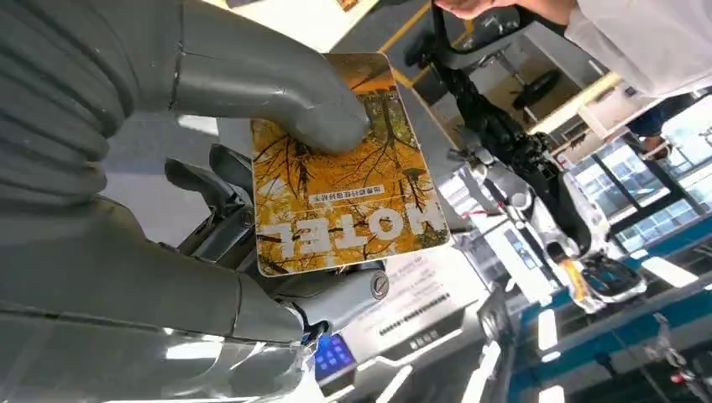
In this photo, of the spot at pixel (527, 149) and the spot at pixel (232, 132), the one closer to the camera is the spot at pixel (232, 132).
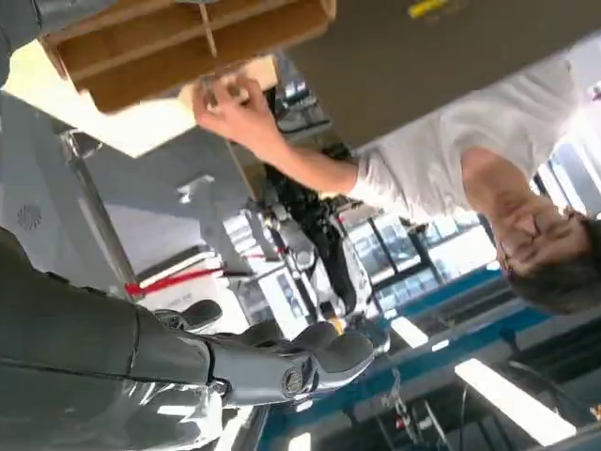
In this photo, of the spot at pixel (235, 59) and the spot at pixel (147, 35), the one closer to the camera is the spot at pixel (147, 35).
